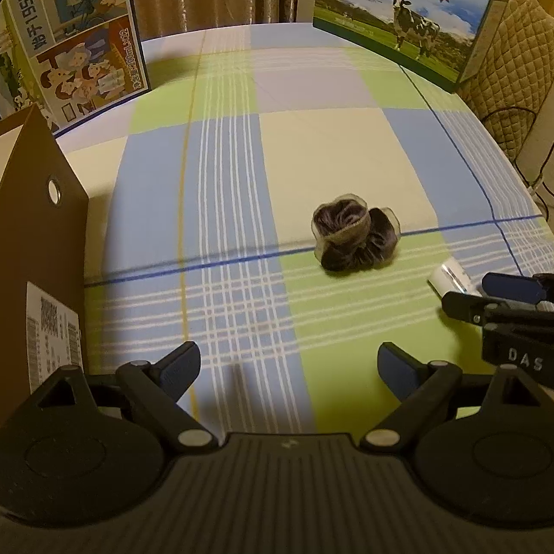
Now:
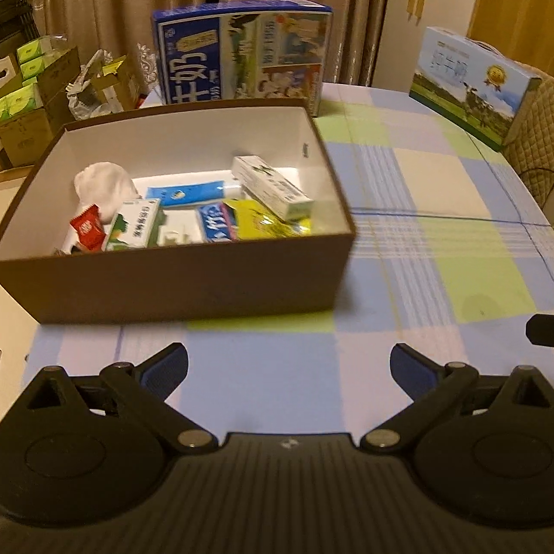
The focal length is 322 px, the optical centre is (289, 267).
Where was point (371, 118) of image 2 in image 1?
[238, 69]
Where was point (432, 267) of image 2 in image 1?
[294, 378]
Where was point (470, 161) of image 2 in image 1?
[403, 114]
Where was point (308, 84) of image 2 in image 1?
[118, 50]
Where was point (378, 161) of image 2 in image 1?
[224, 147]
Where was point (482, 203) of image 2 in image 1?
[421, 194]
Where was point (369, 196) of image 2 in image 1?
[188, 231]
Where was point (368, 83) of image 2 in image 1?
[291, 21]
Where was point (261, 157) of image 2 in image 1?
hidden
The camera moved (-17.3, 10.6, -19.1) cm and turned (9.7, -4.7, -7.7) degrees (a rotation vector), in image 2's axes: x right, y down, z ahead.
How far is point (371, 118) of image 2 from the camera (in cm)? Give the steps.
Match in image 1: (238, 69)
Lens distortion: too large to triangulate
Depth by eye: about 59.5 cm
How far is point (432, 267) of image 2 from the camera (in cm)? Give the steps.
Match in image 1: (294, 378)
Lens distortion: too large to triangulate
Depth by eye: about 37.6 cm
